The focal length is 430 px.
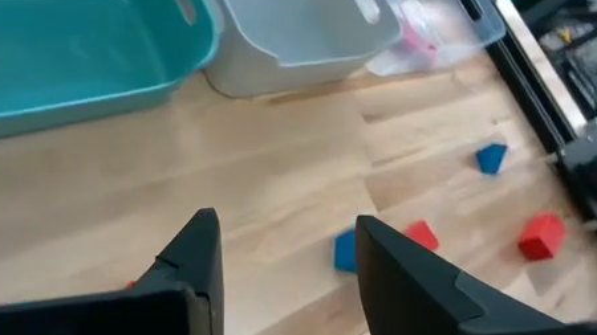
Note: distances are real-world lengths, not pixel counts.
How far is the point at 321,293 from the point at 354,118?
195 mm

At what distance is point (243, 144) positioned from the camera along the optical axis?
1.246ft

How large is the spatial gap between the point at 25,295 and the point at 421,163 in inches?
15.68

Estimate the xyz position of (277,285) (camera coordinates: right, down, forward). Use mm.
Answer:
(-17, 95, 345)

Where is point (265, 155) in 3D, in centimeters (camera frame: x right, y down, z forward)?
(-3.0, -1.1, 38.8)

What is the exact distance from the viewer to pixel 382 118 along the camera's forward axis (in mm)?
492

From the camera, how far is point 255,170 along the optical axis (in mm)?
377

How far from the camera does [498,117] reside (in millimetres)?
626

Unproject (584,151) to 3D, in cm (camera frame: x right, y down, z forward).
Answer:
(43.0, -2.4, 66.0)

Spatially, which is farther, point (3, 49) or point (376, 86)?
point (376, 86)

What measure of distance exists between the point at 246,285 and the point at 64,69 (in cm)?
21.6

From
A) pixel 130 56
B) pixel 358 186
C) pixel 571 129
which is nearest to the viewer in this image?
pixel 130 56

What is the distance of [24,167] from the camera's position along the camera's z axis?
0.280 meters

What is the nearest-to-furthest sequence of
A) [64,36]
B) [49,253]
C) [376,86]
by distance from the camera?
[49,253] < [64,36] < [376,86]

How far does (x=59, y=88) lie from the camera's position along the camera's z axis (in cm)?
31.1

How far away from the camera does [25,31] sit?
0.313m

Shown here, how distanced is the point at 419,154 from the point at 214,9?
288 millimetres

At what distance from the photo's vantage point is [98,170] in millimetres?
306

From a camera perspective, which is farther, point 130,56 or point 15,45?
point 130,56

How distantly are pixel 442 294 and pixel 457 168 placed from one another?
1.608ft

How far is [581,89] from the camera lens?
2380 millimetres

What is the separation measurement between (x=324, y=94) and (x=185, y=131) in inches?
6.55

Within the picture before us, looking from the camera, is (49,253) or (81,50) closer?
(49,253)
